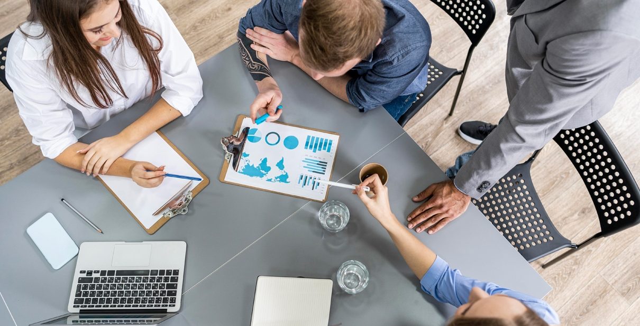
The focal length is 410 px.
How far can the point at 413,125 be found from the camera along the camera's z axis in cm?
243

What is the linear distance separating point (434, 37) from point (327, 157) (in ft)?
5.27

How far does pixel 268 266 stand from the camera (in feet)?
4.29

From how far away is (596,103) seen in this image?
1.34m

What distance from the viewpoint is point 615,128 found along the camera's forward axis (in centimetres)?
240

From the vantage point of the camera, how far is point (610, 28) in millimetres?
1016

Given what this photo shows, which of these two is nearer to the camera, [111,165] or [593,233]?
[111,165]

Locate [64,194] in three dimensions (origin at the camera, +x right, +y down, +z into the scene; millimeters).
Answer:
(-858, 105, 1392)

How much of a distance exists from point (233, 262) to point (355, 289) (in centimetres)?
39

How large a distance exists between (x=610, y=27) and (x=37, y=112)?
166 cm

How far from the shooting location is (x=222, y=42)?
103 inches

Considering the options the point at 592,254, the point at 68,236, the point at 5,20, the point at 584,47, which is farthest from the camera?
the point at 5,20

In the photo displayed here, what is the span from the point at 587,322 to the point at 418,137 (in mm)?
1249

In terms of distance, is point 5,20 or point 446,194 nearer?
point 446,194

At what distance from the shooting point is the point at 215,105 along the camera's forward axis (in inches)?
59.8

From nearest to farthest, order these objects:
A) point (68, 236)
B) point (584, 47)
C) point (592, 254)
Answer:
1. point (584, 47)
2. point (68, 236)
3. point (592, 254)

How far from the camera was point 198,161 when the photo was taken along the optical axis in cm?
143

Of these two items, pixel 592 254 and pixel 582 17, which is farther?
pixel 592 254

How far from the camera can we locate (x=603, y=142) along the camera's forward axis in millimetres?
1406

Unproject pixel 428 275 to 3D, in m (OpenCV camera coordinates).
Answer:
(0.32, 0.33, 1.21)

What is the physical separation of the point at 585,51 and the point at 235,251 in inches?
44.8

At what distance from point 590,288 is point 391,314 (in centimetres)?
144

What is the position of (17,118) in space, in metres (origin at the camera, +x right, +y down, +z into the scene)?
(-1.75, -0.26, 2.39)
